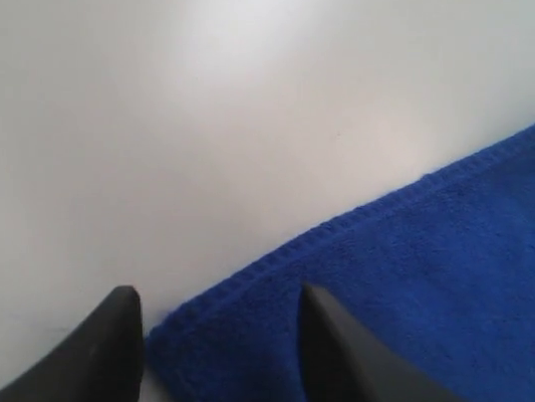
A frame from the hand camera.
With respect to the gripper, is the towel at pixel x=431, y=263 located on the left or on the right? right
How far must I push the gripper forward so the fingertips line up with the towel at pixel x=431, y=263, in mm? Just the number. 45
